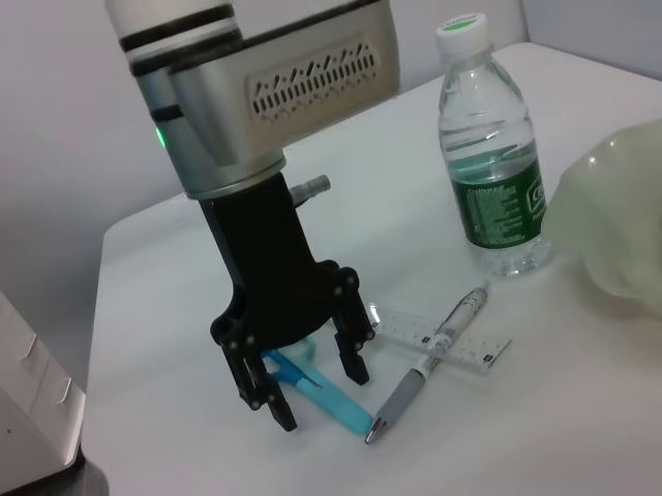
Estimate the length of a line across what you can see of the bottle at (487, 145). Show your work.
Physical size ~ 5.9 cm
Edges: (441, 154), (534, 137)
Size in the image = sqrt((534 - 441)**2 + (154 - 137)**2) = 95 px
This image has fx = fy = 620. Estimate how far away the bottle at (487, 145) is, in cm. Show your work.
Depth = focal length * physical size / size in the image = 620 * 5.9 / 95 = 38.5 cm
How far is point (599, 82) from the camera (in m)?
0.660
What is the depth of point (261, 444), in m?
0.398
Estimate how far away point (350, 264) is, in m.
0.535
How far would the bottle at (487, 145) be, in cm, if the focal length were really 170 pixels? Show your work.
Depth = focal length * physical size / size in the image = 170 * 5.9 / 95 = 10.6 cm
